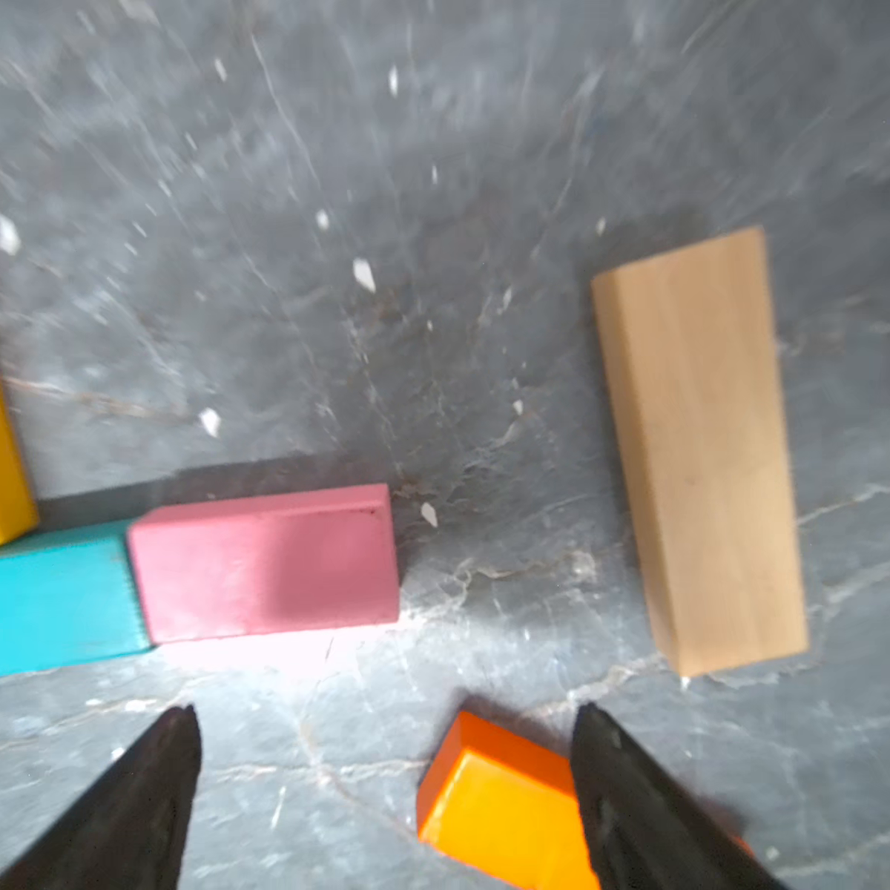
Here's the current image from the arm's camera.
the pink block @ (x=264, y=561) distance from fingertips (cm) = 5
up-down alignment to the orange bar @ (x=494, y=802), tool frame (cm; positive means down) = +5
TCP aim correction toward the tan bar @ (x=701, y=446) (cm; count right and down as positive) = [+6, -4]
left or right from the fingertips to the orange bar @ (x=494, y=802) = right
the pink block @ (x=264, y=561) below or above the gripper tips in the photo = above
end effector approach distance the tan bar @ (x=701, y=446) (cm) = 3
